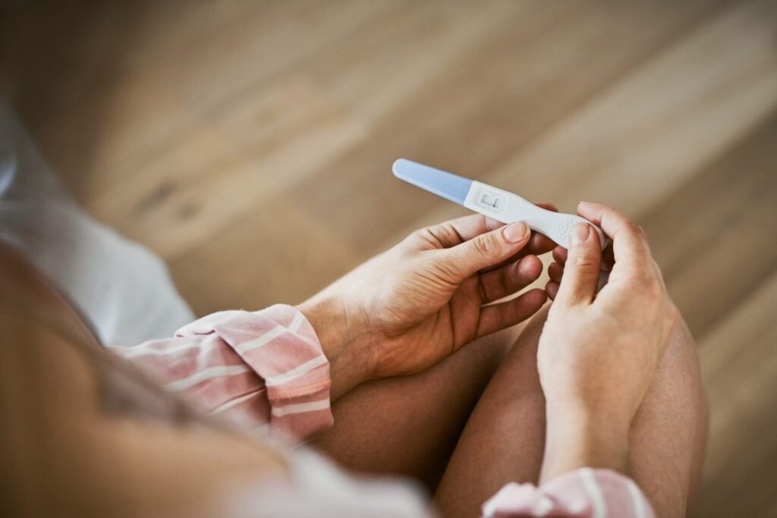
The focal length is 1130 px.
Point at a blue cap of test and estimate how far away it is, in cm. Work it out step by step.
Pixel: (432, 180)
Edges: (392, 165), (467, 192)
Apparent span = √((467 - 392)² + (192 - 165)²) = 80 px
Physical span ≈ 5.0 cm
Depth = focal length · physical span / apparent span = 1130 · 5.0 / 80 = 70.6 cm
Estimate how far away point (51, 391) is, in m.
0.412
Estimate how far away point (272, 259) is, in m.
0.921
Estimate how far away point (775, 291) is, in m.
0.863
